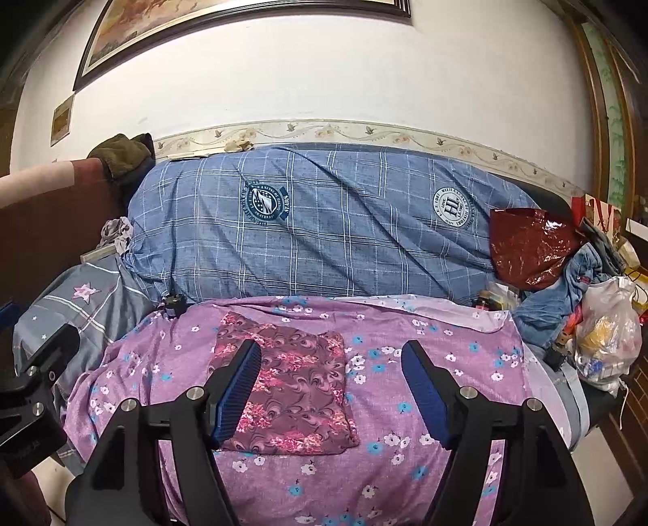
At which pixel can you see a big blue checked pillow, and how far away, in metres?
(325, 227), 0.640 metres

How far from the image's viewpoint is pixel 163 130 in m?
0.75

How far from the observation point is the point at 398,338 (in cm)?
51.3

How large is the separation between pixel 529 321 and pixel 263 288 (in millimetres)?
709

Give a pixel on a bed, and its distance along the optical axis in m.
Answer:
[465,335], 0.509 m

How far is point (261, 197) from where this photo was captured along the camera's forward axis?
0.64 meters

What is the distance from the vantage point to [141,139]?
27.87 inches

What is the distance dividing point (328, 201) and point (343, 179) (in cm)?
7.2

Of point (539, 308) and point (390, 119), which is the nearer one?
point (539, 308)

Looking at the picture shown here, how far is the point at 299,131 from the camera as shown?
79.6 centimetres

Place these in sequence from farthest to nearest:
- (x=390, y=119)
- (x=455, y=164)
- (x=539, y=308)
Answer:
1. (x=390, y=119)
2. (x=455, y=164)
3. (x=539, y=308)

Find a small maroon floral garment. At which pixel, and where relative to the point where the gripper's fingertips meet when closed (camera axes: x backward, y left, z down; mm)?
(292, 389), offset (-228, 56, 140)

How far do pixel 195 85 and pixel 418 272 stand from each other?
43.76 inches

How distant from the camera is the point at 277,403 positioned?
0.33 m

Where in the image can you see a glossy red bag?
(530, 247)

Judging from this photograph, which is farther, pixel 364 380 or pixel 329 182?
pixel 329 182

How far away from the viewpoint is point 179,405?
2.57 inches

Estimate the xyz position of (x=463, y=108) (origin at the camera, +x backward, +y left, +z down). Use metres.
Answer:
(-0.760, -0.575, -0.710)

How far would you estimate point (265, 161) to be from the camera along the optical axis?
645 millimetres

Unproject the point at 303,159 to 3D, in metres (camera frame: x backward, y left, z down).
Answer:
(-0.646, 0.068, -0.329)

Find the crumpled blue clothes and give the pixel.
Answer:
[568, 278]

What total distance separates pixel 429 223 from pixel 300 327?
44.0 cm
